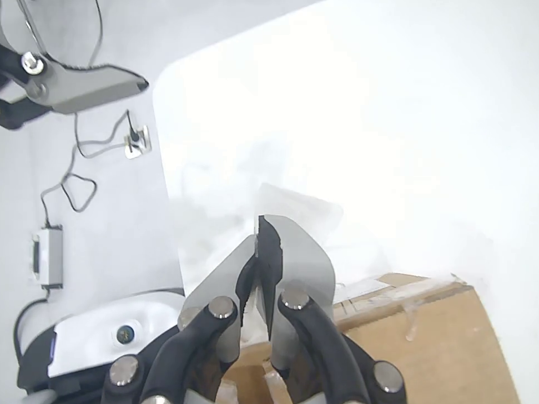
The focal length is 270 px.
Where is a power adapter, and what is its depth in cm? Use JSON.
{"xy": [49, 259], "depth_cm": 112.2}
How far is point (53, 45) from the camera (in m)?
1.269
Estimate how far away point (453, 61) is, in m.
0.276
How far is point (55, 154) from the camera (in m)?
1.217
